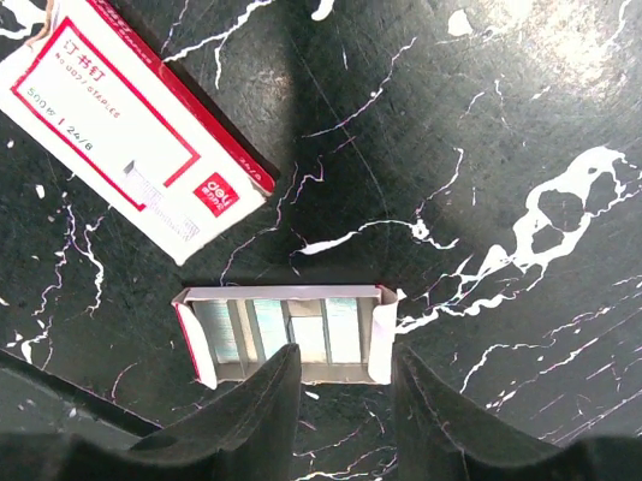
Estimate the distance between the camera and the red-and-white box @ (85, 87). [cm] Number only. Answer: 11.8
If the gripper were to line up with the red-and-white box @ (85, 87), would it shift left or right? Answer: left
